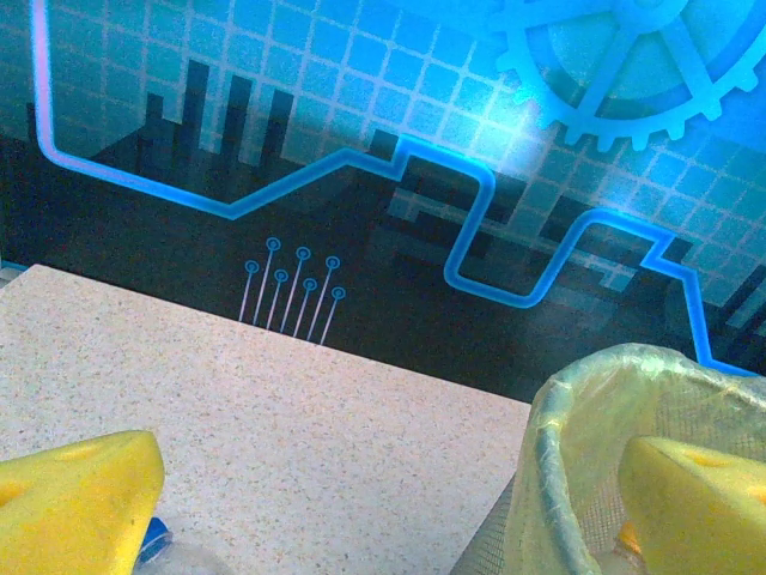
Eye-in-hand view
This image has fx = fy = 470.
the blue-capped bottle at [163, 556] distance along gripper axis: 13.4 centimetres
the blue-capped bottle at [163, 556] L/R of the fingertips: Left
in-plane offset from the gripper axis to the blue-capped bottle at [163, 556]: Left by 16.0 centimetres / down by 24.6 centimetres
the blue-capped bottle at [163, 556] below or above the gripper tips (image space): Below
